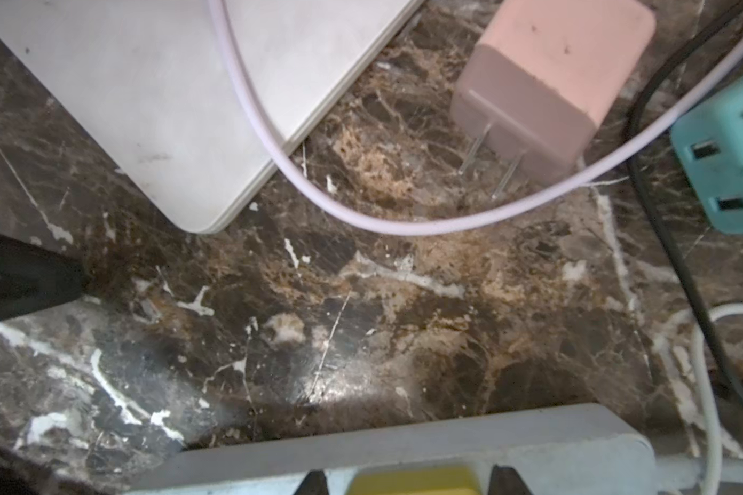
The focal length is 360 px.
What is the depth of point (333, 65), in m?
0.114
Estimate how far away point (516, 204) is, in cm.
11.8
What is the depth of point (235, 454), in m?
0.133
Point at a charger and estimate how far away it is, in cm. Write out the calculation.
Location: (561, 45)
Edges: (479, 40), (605, 116)
Apparent span = √((605 − 479)² + (116 − 40)²) = 147 px
True span ≈ 4.0 cm
Depth = focal length × true span / apparent span = 360 × 4.0 / 147 = 9.8 cm
